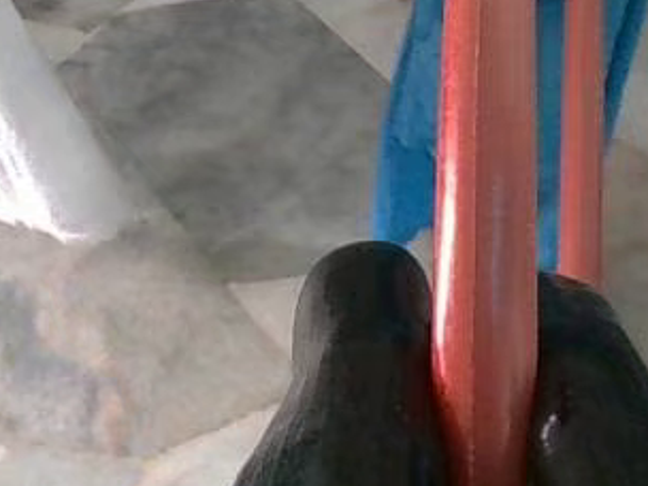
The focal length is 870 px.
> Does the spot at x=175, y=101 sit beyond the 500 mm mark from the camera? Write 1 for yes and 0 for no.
1
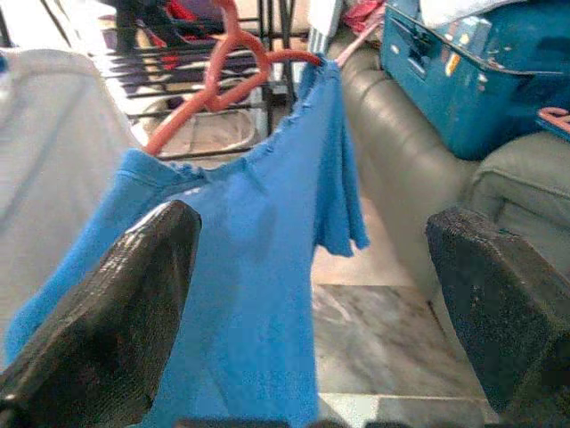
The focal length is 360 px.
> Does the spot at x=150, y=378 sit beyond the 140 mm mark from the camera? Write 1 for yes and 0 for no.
0
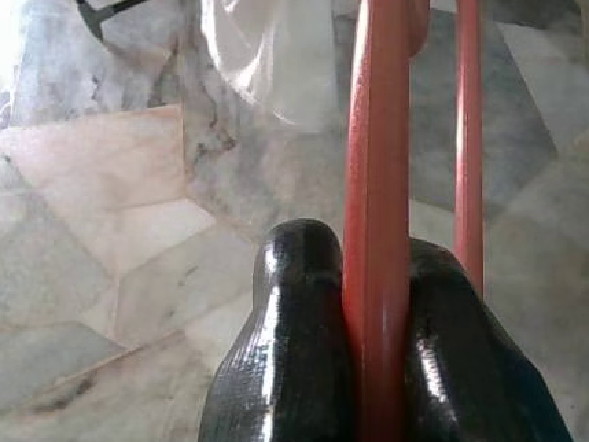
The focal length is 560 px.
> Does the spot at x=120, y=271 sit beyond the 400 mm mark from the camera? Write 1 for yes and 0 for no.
1
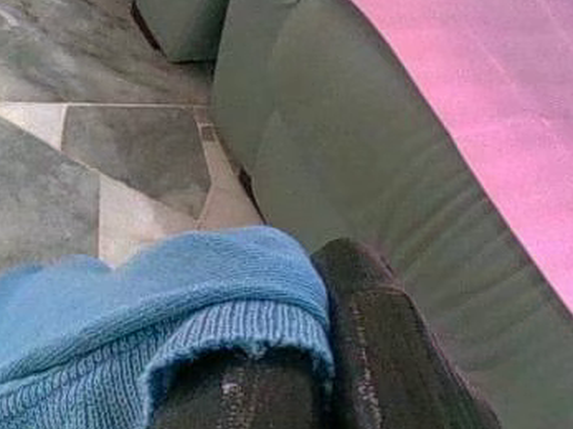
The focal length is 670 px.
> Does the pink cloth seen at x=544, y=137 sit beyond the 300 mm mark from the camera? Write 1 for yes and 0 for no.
1
